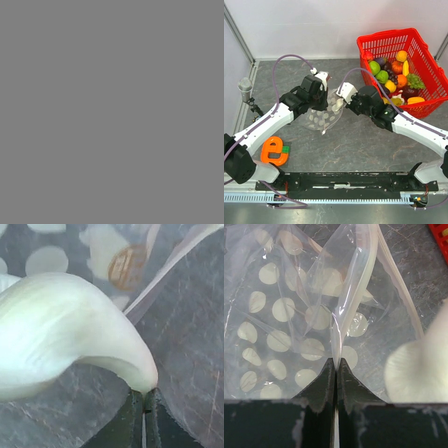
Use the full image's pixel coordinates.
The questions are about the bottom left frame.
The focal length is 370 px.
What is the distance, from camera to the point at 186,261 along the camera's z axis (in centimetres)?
36.9

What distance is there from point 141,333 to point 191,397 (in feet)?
0.256

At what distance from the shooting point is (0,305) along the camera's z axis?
4.19 inches

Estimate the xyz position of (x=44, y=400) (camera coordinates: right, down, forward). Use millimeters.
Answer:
(-56, 54, 310)

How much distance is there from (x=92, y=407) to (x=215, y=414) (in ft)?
0.399

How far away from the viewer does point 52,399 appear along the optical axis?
31.2cm

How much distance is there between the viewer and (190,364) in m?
0.349

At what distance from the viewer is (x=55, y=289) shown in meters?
0.108

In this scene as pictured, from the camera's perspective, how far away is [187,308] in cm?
35.9

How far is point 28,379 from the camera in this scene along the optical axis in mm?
104

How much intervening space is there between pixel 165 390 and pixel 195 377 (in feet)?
0.114

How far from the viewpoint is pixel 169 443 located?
8.6 centimetres

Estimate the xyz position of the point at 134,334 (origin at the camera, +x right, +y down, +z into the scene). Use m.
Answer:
(0.008, 0.000, 0.126)

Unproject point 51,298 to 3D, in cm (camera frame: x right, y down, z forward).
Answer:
(-1.7, -1.0, 10.6)

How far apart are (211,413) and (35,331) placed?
27.9cm

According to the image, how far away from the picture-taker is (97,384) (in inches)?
12.73
